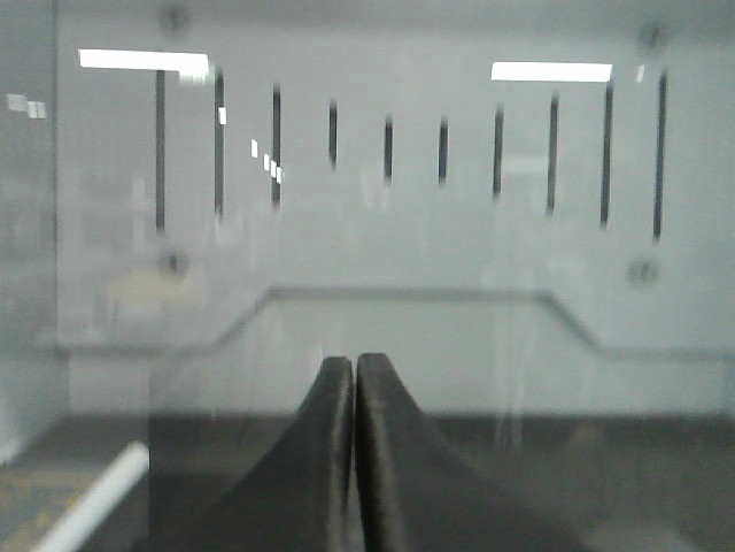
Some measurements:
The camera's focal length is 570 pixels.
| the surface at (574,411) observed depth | 108.9 centimeters. |
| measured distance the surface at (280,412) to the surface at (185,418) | 16.8 centimeters. |
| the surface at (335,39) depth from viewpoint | 99.8 centimeters. |
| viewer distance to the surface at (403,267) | 102.7 centimeters. |
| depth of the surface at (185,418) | 101.2 centimeters. |
